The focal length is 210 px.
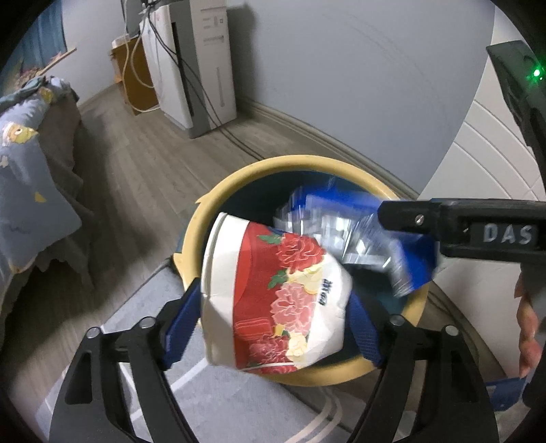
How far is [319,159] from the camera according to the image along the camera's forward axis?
26.4cm

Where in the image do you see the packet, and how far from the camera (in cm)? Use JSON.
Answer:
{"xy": [341, 218], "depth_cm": 15.7}

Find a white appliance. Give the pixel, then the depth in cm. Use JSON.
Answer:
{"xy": [195, 68], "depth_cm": 53.8}

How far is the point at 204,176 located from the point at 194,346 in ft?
1.82

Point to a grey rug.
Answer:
(239, 409)

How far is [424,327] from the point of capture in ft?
1.19

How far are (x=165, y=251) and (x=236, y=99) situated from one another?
0.72m

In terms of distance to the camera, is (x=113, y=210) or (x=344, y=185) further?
(x=113, y=210)

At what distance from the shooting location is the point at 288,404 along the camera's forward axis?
0.453ft

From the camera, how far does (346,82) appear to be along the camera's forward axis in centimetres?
44.7

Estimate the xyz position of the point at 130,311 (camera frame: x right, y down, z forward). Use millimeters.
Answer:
(-162, 97, 182)

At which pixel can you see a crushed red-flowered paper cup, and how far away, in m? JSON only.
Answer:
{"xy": [273, 296], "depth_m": 0.106}

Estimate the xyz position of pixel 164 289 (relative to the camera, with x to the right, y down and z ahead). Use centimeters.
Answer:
(-11.9, 7.0, 19.9)

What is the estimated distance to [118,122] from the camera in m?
0.96

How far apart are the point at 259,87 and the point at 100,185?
2.486ft

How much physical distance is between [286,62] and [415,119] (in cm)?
43.4

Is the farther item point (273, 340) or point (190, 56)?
point (190, 56)

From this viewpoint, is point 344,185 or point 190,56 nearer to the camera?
point 344,185

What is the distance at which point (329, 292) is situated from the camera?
0.332 ft

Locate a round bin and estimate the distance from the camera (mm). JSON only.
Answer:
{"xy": [239, 191], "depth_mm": 250}

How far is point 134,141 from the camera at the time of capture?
786 mm

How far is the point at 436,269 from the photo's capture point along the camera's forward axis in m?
0.11
